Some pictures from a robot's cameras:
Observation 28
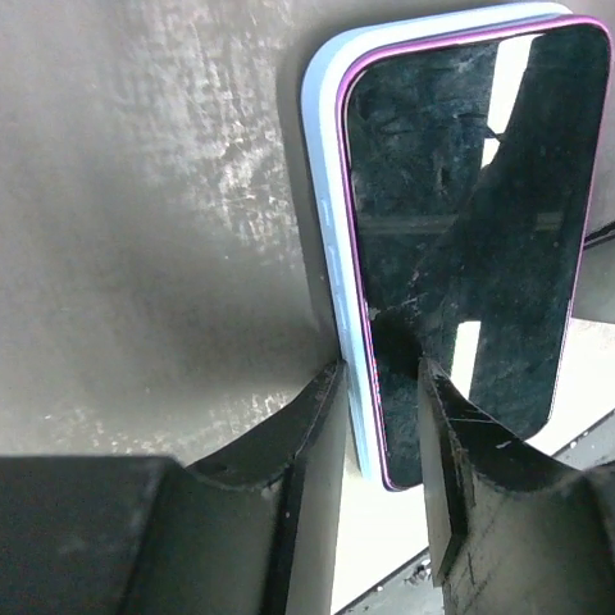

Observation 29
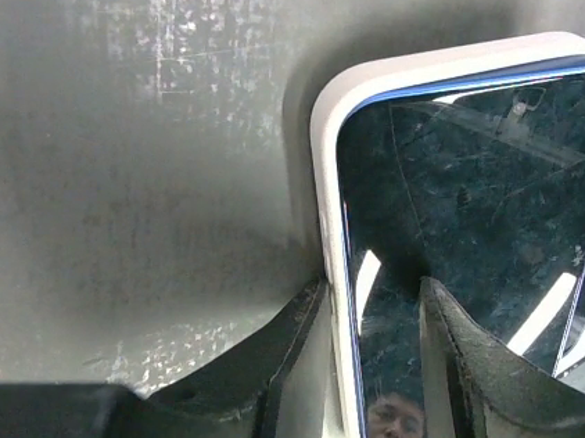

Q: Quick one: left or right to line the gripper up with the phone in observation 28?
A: right
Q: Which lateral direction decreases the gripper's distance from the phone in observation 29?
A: right
